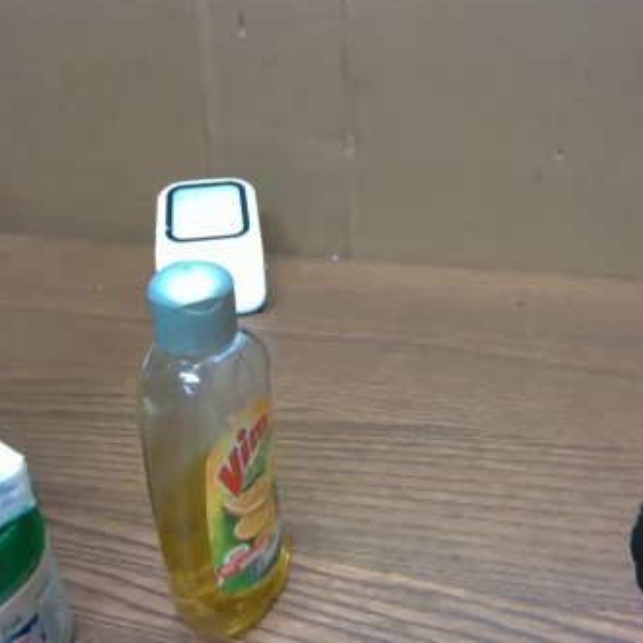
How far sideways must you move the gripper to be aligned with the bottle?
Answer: left by 47mm
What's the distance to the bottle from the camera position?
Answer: 235mm
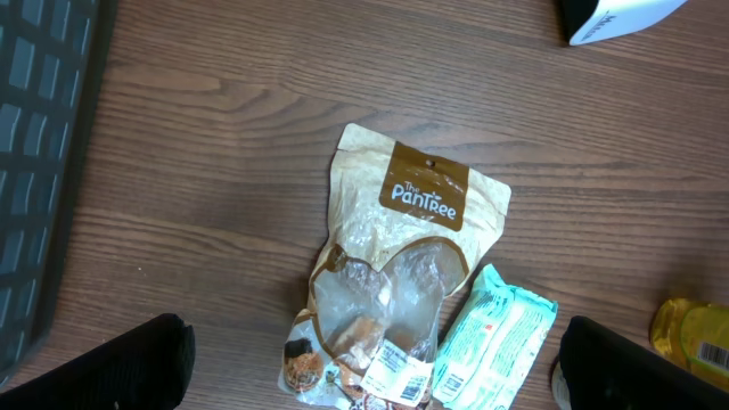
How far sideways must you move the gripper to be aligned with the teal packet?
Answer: right by 108mm
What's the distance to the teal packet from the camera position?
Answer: 302mm
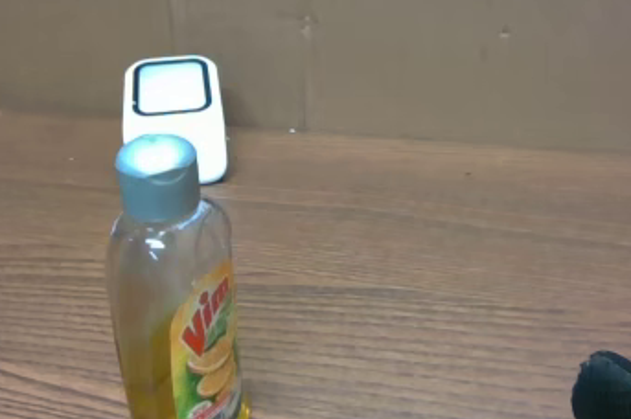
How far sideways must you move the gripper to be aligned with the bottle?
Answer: left by 47mm
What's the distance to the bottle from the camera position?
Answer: 234mm
